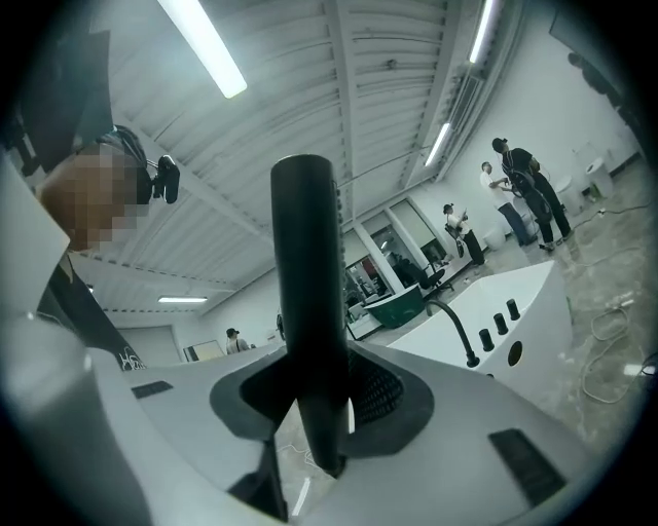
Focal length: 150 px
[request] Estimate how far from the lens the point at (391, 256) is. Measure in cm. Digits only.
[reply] 368.3
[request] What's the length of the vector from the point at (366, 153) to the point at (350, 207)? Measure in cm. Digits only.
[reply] 126.6
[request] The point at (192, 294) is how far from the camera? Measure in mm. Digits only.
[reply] 2924
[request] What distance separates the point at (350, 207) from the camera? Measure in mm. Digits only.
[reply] 3290
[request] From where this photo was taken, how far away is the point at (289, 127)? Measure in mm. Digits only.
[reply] 1286
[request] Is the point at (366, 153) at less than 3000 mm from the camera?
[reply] yep
